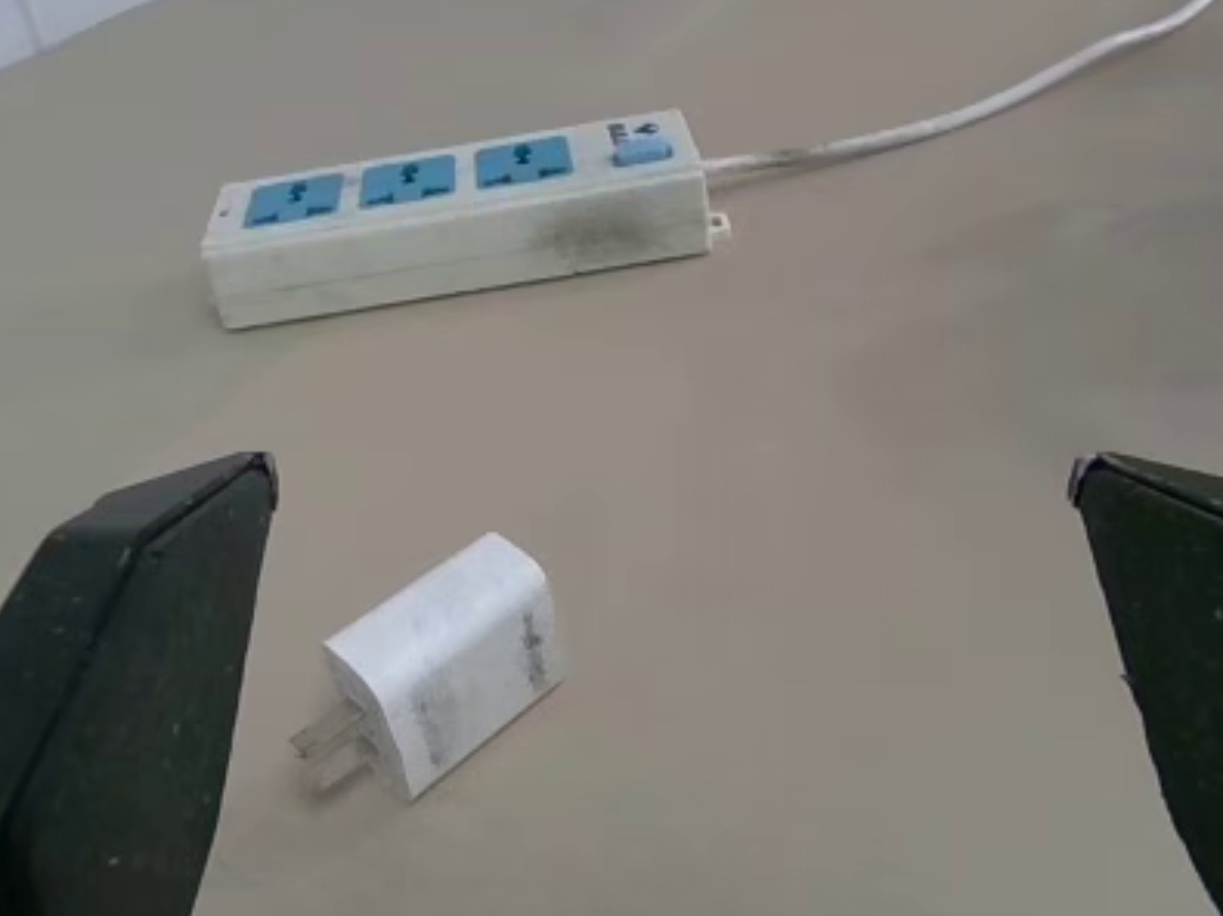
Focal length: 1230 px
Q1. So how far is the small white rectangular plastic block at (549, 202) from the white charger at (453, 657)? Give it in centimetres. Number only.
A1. 19.3

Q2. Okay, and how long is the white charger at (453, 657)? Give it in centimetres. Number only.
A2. 6.0

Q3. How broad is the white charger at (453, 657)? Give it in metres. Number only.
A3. 0.036

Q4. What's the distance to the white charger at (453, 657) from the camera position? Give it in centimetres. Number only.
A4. 24.1

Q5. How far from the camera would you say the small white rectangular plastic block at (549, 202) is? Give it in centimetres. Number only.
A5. 39.5

